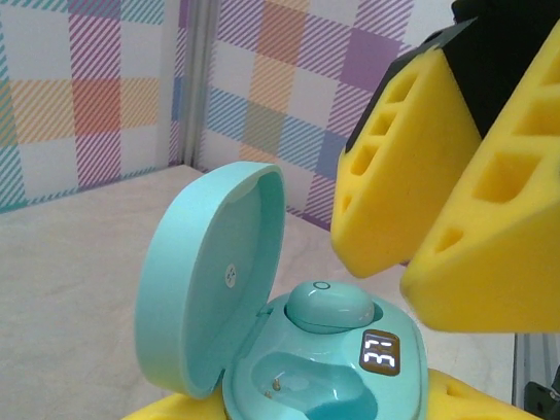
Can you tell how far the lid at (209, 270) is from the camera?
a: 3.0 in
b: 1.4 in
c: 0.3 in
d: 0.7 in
a
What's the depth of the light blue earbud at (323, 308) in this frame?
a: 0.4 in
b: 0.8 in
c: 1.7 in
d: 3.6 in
d
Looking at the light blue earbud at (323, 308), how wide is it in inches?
0.5 in.
